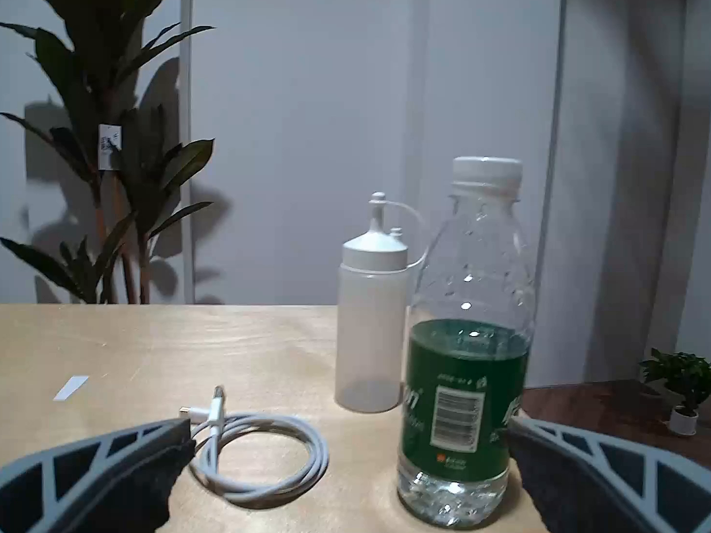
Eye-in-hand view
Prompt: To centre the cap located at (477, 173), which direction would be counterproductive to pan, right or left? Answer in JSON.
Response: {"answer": "left"}

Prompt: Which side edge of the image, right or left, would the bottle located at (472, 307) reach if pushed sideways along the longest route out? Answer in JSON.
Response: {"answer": "left"}

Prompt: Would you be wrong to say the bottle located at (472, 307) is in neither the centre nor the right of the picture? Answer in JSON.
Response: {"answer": "yes"}

